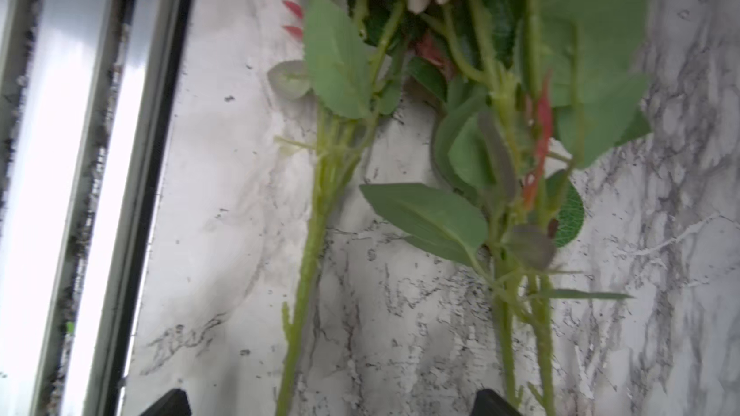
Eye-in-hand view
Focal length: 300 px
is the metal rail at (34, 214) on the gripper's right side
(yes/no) no
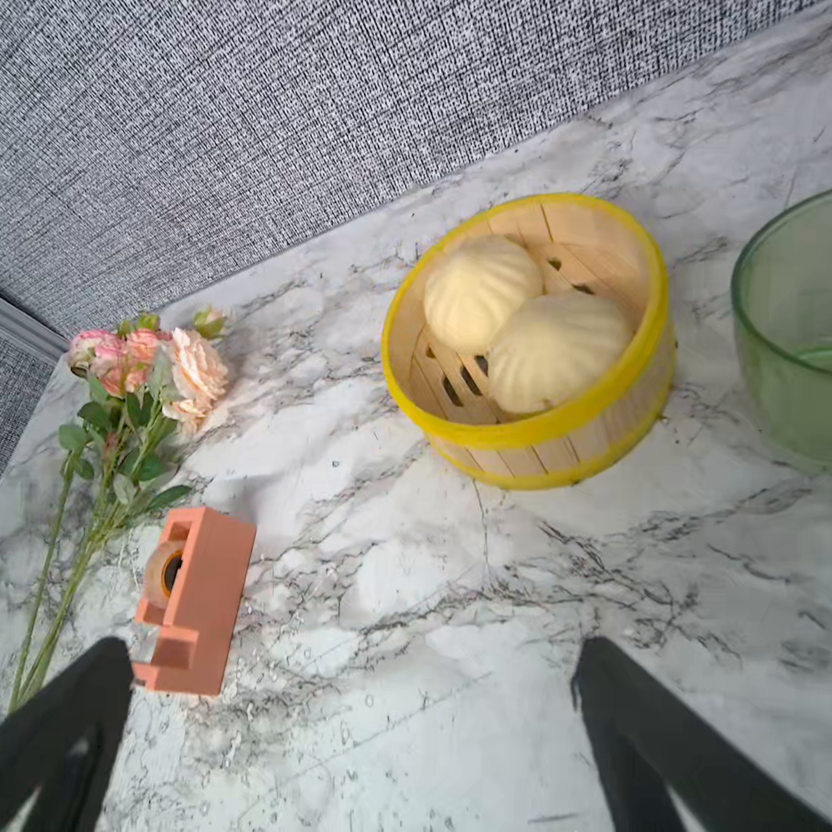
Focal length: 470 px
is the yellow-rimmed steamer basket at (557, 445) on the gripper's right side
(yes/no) yes
